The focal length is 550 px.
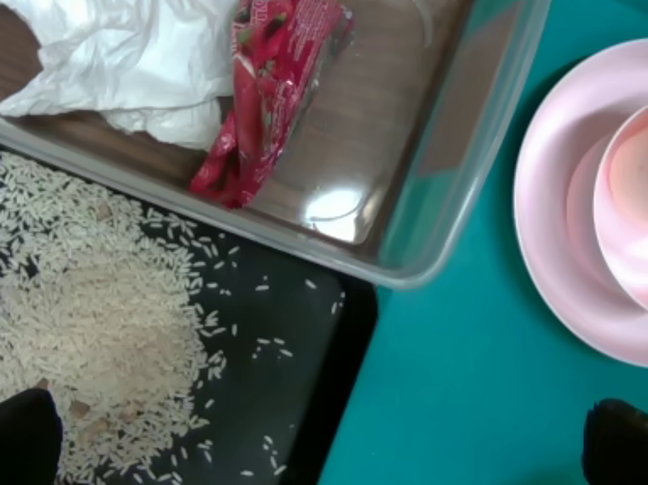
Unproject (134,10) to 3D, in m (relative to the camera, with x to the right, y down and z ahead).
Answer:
(-0.091, -0.111, 0.258)

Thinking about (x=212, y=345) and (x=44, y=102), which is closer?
(x=44, y=102)

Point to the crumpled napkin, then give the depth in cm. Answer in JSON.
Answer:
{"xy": [146, 5], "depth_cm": 25.7}

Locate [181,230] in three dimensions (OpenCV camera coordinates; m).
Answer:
(-0.076, -0.007, 0.294)

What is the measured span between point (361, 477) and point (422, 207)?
0.518 ft

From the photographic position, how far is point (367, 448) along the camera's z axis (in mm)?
308

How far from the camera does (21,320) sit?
284 mm

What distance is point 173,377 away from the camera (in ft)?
0.967

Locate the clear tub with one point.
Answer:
(459, 141)

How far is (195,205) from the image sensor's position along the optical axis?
21.8 centimetres

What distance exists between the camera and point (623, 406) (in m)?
0.089

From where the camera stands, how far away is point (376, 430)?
12.12 inches

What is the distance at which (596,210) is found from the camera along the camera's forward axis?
291 mm

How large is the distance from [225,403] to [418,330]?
0.113m

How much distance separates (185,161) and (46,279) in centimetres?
9.4

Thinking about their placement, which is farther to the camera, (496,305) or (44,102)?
(496,305)

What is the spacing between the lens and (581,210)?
0.305m

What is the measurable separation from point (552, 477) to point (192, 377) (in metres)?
0.215

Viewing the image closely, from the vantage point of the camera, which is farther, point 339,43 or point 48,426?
point 339,43

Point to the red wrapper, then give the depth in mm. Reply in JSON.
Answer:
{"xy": [273, 81], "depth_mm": 245}
